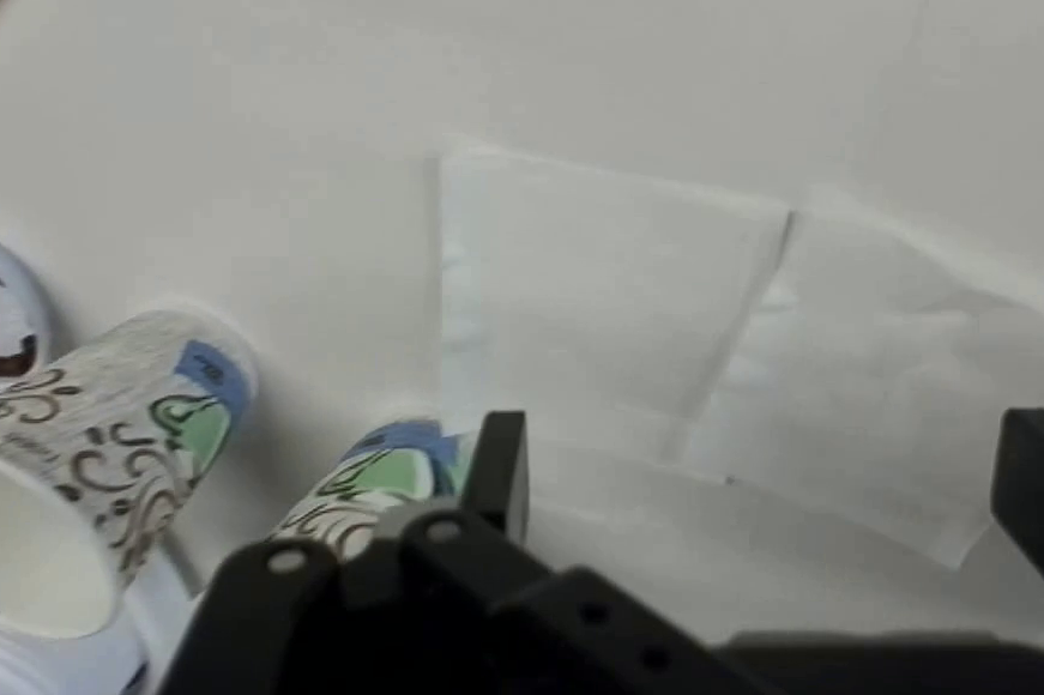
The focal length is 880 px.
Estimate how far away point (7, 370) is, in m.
0.400
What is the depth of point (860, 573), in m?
0.372
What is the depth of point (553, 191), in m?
0.309
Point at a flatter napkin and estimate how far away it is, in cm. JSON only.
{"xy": [609, 265], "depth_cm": 32.1}
